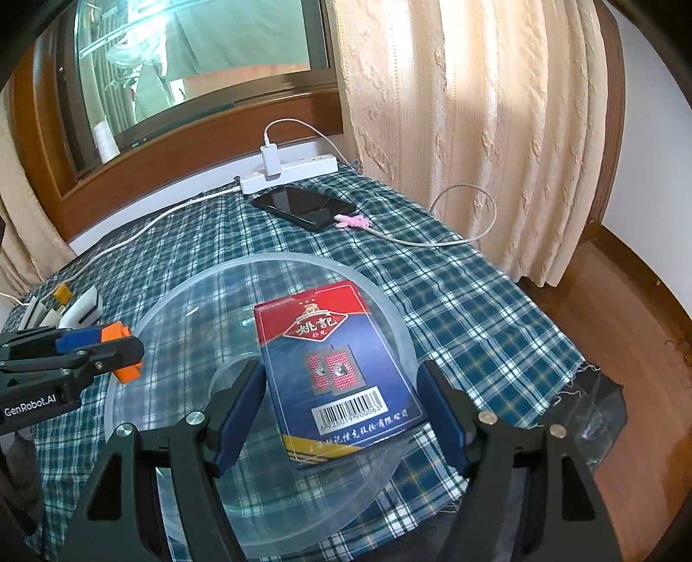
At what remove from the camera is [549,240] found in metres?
0.911

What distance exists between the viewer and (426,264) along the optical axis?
0.810 ft

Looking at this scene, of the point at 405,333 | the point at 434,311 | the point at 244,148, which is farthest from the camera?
the point at 244,148

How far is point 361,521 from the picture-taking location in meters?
0.105

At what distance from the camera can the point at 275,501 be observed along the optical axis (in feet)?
0.386

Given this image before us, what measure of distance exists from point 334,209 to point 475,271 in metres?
0.195

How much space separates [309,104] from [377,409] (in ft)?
1.950

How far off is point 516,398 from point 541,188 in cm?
94.8

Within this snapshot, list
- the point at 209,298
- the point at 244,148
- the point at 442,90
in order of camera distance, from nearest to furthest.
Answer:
the point at 209,298, the point at 442,90, the point at 244,148

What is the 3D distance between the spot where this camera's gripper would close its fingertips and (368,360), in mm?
23

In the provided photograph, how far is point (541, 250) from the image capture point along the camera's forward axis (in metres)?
0.971

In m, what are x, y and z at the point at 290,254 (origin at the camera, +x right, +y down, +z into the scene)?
(-0.043, -0.036, 0.225)

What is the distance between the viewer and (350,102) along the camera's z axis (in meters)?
0.385

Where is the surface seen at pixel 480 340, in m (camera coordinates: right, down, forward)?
(0.105, 0.033, 0.179)

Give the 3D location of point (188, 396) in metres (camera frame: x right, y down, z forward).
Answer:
(-0.117, 0.077, 0.172)

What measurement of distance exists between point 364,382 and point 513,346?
13.8 centimetres

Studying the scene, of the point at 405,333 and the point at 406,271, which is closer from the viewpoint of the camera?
the point at 405,333

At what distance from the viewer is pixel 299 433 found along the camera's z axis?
9.2 cm

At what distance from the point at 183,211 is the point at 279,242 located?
0.302 m

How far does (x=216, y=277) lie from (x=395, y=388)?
0.630 ft

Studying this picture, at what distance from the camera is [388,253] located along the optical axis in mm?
266

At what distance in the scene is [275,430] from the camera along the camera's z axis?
152 millimetres

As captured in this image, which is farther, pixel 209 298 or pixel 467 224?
pixel 467 224

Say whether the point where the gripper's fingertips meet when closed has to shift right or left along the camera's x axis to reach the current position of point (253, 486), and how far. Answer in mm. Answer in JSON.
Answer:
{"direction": "left", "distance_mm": 54}

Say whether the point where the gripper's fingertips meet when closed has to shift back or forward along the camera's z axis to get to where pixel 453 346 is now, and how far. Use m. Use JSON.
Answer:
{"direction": "forward", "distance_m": 0.052}

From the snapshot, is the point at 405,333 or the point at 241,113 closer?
the point at 405,333

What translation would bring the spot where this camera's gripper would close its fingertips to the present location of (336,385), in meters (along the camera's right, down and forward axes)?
(-0.003, 0.000, -0.025)
